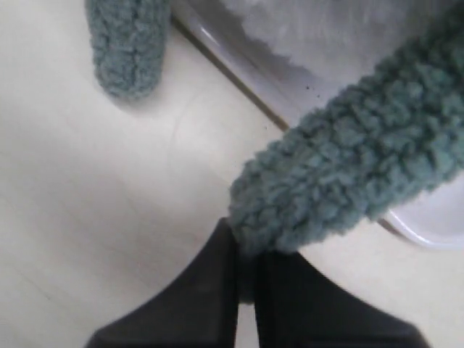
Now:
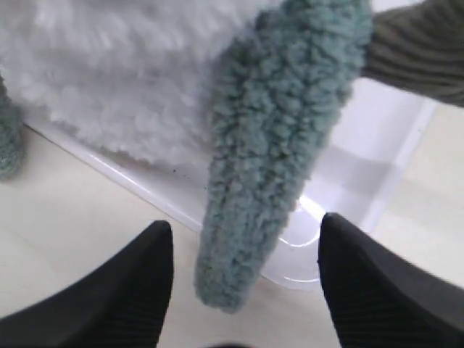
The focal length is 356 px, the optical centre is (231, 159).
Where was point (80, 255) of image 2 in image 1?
[153, 177]
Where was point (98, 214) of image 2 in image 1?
[184, 134]
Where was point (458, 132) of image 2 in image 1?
out of view
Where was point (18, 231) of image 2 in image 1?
[82, 129]
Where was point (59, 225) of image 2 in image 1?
[135, 135]
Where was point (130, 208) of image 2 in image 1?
[223, 136]
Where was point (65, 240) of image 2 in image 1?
[139, 154]
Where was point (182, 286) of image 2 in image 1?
hidden
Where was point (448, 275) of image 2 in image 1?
out of view
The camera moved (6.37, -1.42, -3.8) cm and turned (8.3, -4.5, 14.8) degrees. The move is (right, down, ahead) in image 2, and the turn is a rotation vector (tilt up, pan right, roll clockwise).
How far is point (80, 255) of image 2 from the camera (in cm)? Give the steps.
In image 1: (153, 177)
Lens distortion: small
Corrected for the turn = (153, 177) rotated by (-8.3, 4.5, -14.8) degrees = (194, 244)
Disparity in x = 194 - 80 = 114 px
Pixels from centre = 194 - 231 = -37 px
Depth = (focal length × move right - pixels from centre × move ahead) / disparity = (356 × 6.37 - (-37) × (-3.8)) / 114 = (2267.72 - 140.6) / 114 = 2127.12 / 114 = 18.7 cm
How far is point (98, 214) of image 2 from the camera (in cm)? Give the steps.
In image 1: (184, 134)
Lens distortion: small
Corrected for the turn = (184, 134) rotated by (-8.3, 4.5, -14.8) degrees = (214, 194)
Disparity in x = 214 - 98 = 116 px
Pixels from centre = 214 - 231 = -17 px
Depth = (focal length × move right - pixels from centre × move ahead) / disparity = (356 × 6.37 - (-17) × (-3.8)) / 116 = (2267.72 - 64.6) / 116 = 2203.12 / 116 = 19.0 cm
